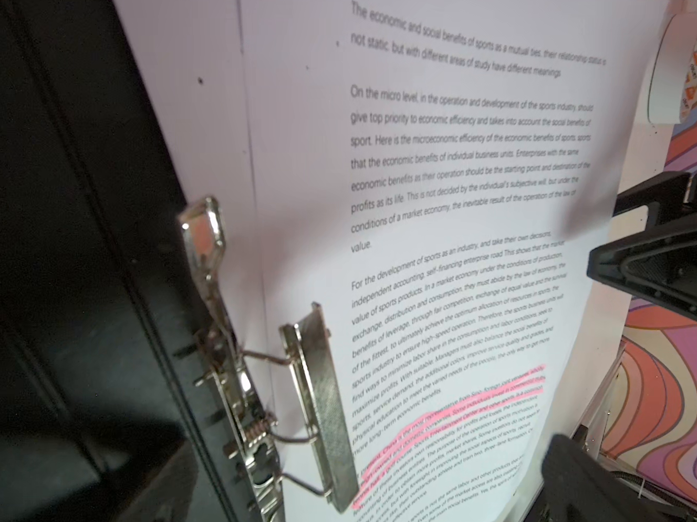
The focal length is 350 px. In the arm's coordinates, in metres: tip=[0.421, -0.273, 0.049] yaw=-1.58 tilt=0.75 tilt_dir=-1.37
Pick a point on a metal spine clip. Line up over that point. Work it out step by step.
Metal spine clip: pixel (305, 337)
Spot straight below the gripper: (334, 441)
Gap right in the picture ≈ -0.008 m
Gap up in the picture ≈ 0.035 m
Picture right, in the arm's axes = (cos(yaw), sin(yaw)) = (cos(-1.58), sin(-1.58)) = (-0.009, -1.000)
Picture up, in the arm's axes = (-sin(yaw), cos(yaw)) = (1.000, -0.009)
Move = gap right * picture right + gap up * picture up = -0.008 * (-0.009, -1.000) + 0.035 * (1.000, -0.009) = (0.035, 0.008) m
Goal = tip + move = (0.421, -0.273) + (0.035, 0.008) = (0.456, -0.265) m
Distance to move = sqrt(0.035^2 + 0.008^2) = 0.036 m
Lined up already (within 0.02 m)? 0.036 >= 0.02, so no
